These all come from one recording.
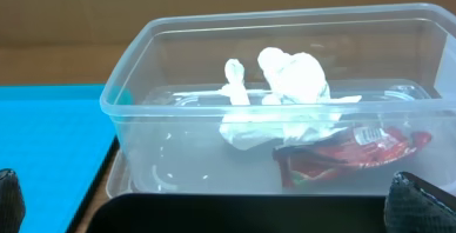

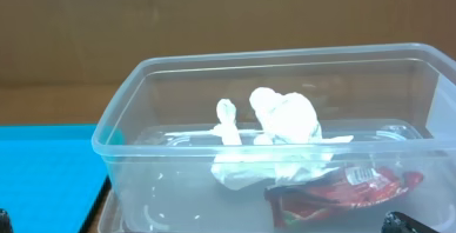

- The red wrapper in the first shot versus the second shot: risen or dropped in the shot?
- Risen.
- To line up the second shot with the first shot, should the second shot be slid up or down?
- Up.
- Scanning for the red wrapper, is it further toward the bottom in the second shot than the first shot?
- Yes.
